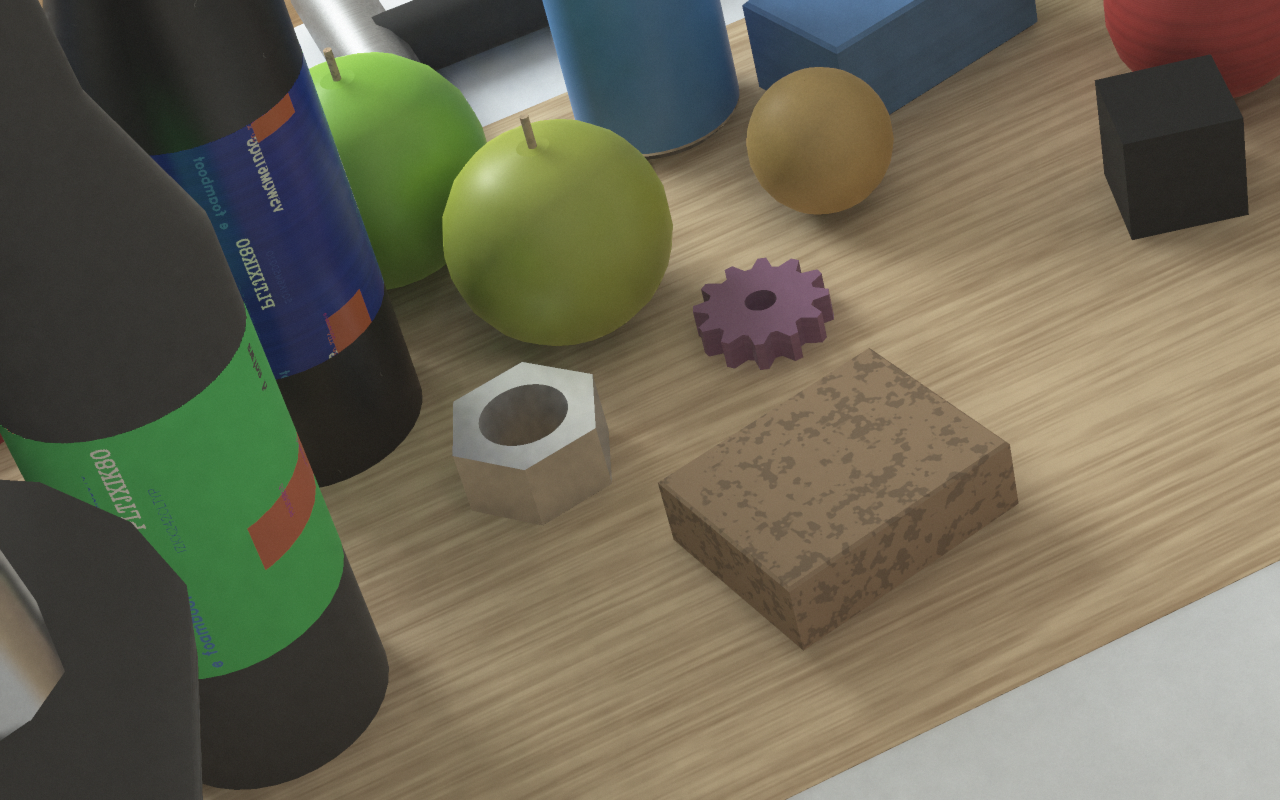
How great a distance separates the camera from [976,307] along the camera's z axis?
2.151 ft

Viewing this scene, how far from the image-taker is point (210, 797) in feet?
1.89

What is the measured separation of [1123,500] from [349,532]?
205 millimetres

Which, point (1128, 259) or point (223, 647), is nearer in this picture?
point (223, 647)

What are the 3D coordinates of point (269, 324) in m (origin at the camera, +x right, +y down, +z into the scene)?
(-0.097, -0.020, 0.619)

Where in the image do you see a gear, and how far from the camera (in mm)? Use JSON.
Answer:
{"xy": [763, 313], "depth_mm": 658}

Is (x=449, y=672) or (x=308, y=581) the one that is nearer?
(x=308, y=581)

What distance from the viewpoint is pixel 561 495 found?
2.046ft

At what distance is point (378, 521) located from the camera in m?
0.64

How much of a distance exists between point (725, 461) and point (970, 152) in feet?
0.54

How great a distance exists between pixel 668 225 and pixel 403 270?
0.274 feet

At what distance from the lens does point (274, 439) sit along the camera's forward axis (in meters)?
0.53

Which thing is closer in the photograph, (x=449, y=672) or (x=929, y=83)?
(x=449, y=672)

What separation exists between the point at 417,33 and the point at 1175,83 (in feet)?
0.86

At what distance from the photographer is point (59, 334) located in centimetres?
48.6

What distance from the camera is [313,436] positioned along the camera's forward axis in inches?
25.38

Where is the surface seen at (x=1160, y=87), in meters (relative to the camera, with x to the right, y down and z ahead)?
(0.144, -0.087, 0.659)

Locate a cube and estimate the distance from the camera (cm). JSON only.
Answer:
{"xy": [1172, 147], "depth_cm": 64.4}

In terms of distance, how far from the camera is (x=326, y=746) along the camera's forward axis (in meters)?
0.57
